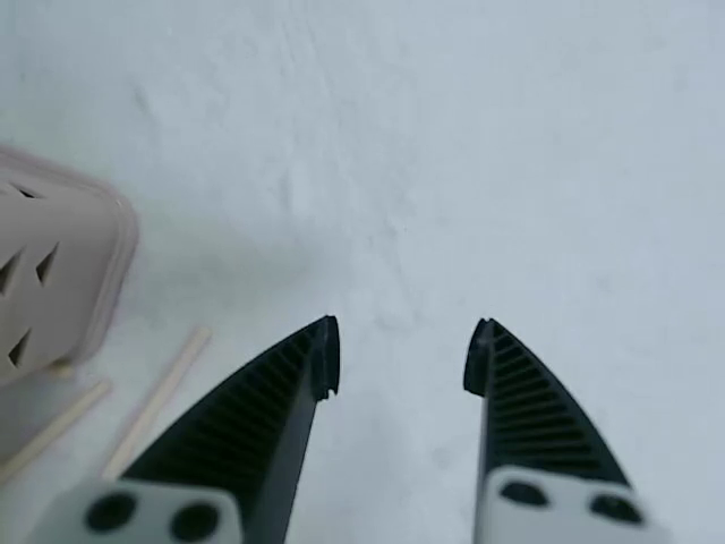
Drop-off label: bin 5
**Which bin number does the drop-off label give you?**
The label gives bin 5.

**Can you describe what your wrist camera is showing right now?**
I see a mostly bare white surface, with my two dark, ridged gripper fingers open at the bottom of the view. On the left is part of a pale plastic basket with triangular holes, and a couple of thin light-coloured sticks lie near it.

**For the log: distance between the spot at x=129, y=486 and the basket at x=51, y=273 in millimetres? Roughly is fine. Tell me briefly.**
Somewhere around 102 mm.

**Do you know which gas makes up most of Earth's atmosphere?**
Nitrogen.

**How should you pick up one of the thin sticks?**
Gently, gripping across its middle.

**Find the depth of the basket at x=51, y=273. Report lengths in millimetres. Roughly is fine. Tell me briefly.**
Looks like 154 mm.

